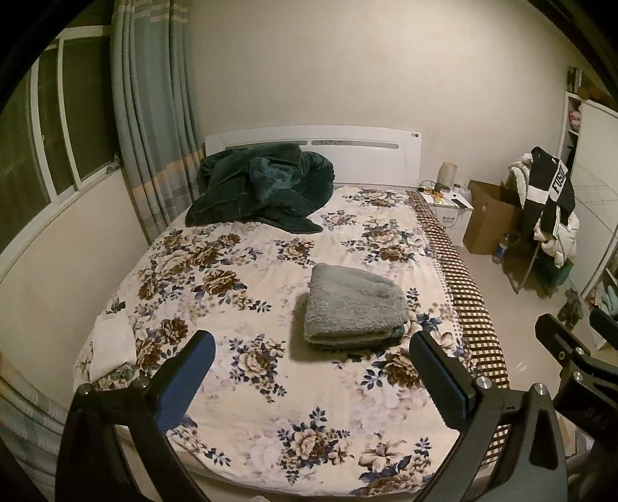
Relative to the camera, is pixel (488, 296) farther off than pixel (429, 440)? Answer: Yes
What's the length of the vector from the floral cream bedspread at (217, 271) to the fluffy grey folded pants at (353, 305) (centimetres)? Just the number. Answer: 72.3
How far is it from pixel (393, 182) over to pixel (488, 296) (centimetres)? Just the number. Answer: 132.1
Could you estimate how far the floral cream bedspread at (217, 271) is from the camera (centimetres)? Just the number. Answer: 110.8
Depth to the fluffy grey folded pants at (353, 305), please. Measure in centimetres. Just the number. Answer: 70.6
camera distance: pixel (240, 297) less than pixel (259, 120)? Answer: Yes
